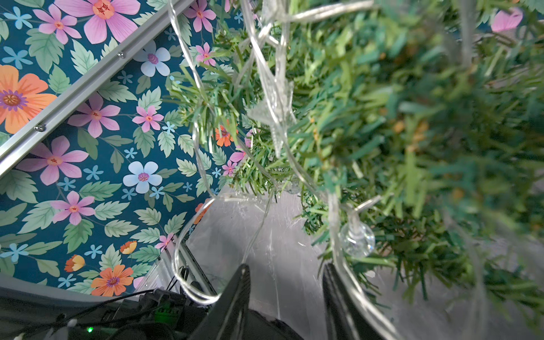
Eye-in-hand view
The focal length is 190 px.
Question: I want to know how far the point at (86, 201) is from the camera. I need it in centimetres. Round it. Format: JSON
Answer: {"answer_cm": 47}

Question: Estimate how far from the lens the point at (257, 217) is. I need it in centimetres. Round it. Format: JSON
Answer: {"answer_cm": 46}

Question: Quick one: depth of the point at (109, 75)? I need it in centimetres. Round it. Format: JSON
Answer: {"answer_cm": 44}

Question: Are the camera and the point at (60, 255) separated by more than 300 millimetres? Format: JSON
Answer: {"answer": true}

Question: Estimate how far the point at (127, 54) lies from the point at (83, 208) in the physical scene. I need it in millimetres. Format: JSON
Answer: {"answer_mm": 364}

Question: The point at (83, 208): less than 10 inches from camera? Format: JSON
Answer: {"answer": false}

